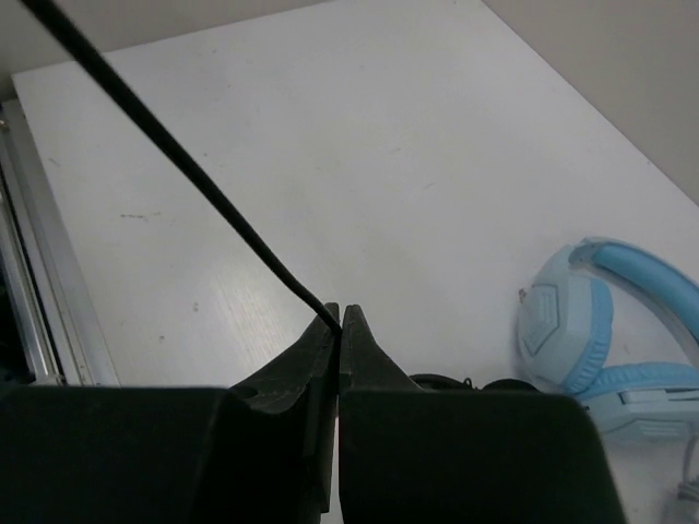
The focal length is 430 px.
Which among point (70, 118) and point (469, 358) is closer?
point (469, 358)

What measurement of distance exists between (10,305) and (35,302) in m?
0.019

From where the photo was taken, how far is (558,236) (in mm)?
502

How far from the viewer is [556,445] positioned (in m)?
0.031

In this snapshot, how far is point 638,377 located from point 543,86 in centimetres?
45.8

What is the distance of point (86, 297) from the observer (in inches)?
15.99

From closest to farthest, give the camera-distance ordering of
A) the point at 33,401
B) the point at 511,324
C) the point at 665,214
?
the point at 33,401 → the point at 511,324 → the point at 665,214

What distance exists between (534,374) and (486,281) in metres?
0.118

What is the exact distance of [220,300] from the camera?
415 millimetres

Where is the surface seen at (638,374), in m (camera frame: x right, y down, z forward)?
(0.223, 0.093, 0.338)

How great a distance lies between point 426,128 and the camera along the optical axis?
0.558 meters

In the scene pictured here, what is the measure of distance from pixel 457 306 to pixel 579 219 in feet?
0.678

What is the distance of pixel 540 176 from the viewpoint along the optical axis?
544mm

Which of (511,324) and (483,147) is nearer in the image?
(511,324)

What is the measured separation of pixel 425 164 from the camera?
1.734 ft

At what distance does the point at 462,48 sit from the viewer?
648 millimetres

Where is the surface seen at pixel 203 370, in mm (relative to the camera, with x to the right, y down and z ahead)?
(-139, 100, 382)
